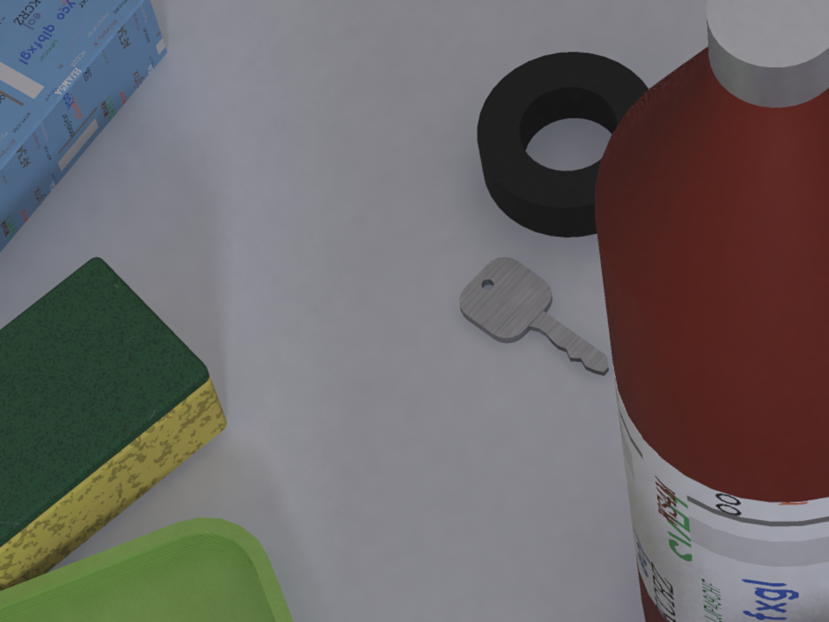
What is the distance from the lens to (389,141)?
40.24 inches

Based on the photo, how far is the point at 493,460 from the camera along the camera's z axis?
0.96 metres

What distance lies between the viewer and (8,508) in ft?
3.04

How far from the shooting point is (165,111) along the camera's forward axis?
40.86 inches

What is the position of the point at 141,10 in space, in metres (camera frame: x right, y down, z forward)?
(-0.091, -0.100, 1.019)

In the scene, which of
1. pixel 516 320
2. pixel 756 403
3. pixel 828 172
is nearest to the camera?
pixel 828 172

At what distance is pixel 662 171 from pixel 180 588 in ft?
1.00

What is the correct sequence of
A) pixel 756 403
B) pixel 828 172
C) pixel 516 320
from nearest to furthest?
pixel 828 172 → pixel 756 403 → pixel 516 320

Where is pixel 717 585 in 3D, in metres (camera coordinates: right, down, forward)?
(0.082, 0.074, 0.830)

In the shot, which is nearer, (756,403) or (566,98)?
(756,403)

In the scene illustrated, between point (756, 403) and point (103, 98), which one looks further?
point (103, 98)

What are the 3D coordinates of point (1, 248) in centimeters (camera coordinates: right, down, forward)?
(-13.7, -2.1, 101.7)

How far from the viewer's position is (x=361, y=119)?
102.7 cm

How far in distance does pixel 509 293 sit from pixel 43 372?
0.15 m

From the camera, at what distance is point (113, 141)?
1.03 m

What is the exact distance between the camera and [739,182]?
26.86 inches

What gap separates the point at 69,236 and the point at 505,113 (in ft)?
0.50

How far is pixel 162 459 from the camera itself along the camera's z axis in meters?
0.96

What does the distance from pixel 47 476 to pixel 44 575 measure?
3.4 centimetres

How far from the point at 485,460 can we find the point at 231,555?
0.09 metres

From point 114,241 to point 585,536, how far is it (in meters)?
0.19

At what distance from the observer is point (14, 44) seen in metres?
1.01

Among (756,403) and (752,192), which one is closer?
(752,192)
